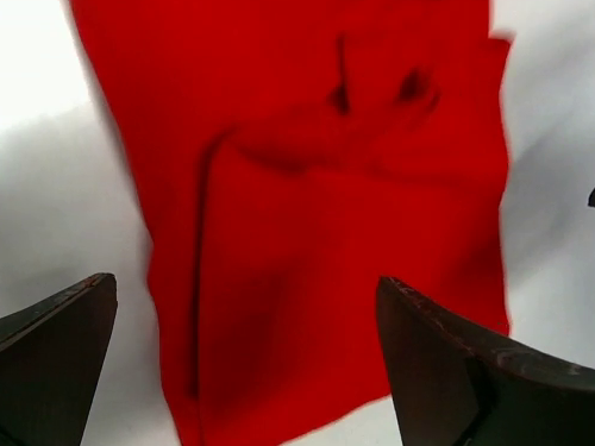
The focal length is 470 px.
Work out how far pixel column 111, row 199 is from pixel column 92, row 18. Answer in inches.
2.7 in
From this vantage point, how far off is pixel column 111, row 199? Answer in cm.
18.9 cm
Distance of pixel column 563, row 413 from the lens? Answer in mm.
58 mm
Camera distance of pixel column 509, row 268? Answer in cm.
33.6 cm
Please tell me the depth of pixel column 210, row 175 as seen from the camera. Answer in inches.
7.3 in
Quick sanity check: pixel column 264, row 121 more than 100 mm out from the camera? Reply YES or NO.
YES
